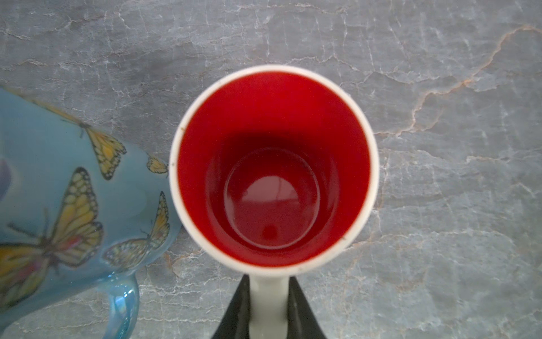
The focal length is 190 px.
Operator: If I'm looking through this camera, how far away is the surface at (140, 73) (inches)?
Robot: 7.3 inches, roughly.
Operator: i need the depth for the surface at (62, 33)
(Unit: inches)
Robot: Roughly 7.8 inches.
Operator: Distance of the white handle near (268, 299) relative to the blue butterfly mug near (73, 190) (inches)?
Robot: The distance is about 3.3 inches.
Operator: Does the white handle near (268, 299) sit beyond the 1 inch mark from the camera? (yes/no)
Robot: Yes
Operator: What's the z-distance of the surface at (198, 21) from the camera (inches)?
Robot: Depth: 7.6 inches.
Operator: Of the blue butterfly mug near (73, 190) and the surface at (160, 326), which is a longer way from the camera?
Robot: The surface at (160, 326).
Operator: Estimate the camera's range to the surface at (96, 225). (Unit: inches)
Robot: Close to 3.1 inches.
